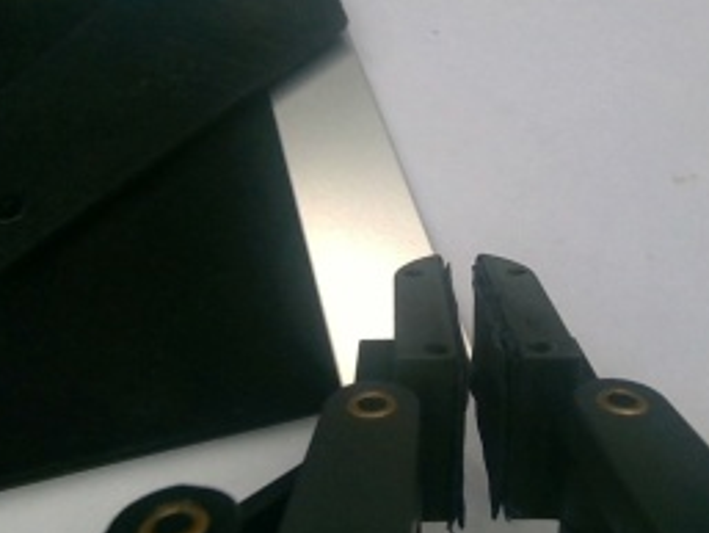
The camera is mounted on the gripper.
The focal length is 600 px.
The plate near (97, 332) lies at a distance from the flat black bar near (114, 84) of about 7.4 centimeters.
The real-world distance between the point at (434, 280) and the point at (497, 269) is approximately 1.0 centimeters.
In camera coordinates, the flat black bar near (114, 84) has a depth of 16.8 centimeters.
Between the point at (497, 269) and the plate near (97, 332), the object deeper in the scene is the plate near (97, 332).
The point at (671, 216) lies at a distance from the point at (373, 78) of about 9.5 centimeters.
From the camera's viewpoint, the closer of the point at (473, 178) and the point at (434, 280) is the point at (434, 280).
